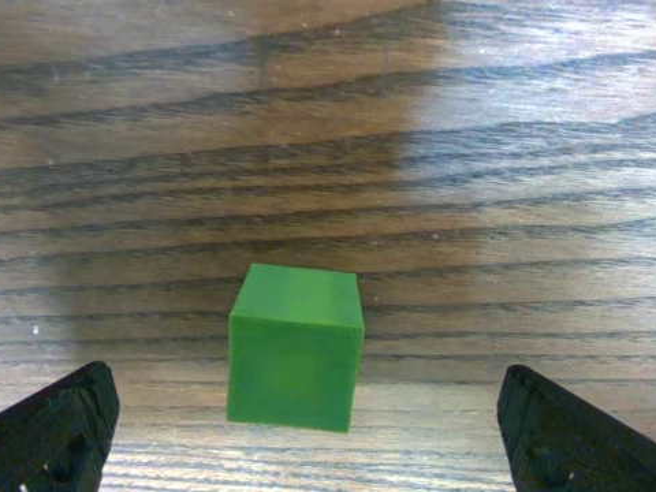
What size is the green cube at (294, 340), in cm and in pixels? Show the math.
Real span ≈ 3.5 cm
Edge pixels: (286, 425), (302, 268)
Apparent span = √((302 − 286)² + (425 − 268)²) = 158 px
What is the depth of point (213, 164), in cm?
10.1
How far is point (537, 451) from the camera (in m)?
0.080
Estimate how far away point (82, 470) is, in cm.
8.7
